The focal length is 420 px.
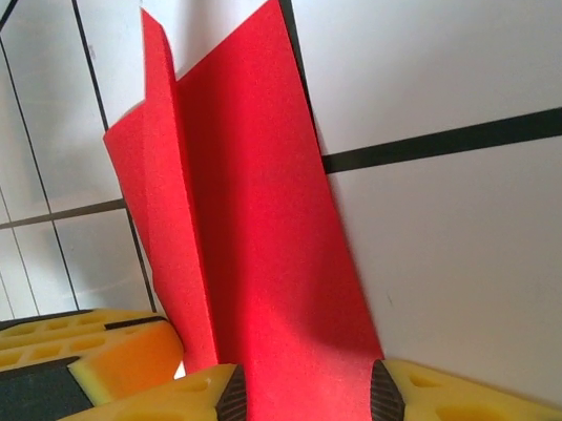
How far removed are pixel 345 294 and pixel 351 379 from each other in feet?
0.071

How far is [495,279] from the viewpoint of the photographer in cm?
6.9

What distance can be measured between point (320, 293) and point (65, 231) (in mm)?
179

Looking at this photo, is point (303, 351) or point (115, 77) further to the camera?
point (115, 77)

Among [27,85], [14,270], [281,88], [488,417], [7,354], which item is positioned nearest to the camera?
[488,417]

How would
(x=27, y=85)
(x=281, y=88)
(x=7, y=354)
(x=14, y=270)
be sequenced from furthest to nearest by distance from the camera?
(x=14, y=270), (x=27, y=85), (x=7, y=354), (x=281, y=88)

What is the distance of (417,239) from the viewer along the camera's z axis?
3.08 inches

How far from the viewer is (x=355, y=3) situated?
7.7cm

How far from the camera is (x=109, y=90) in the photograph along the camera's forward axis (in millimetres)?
154

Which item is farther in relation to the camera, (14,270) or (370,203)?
(14,270)

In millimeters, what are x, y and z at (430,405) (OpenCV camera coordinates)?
(25, 32, 66)

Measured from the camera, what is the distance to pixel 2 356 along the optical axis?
0.128m

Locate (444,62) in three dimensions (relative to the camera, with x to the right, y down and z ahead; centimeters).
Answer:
(2.7, -2.4, 6.8)

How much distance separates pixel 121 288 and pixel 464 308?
0.157 metres

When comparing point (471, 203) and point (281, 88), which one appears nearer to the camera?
point (471, 203)

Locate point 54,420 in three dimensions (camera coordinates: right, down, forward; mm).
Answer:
(-64, 59, 116)

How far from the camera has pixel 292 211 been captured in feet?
0.323

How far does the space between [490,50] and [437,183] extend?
2.2cm

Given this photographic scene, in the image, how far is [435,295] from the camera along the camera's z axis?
0.078 m

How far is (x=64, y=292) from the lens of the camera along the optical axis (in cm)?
25.3

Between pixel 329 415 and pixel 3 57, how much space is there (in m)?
0.243

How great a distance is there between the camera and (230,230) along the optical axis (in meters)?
0.115

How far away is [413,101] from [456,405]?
2.08 inches
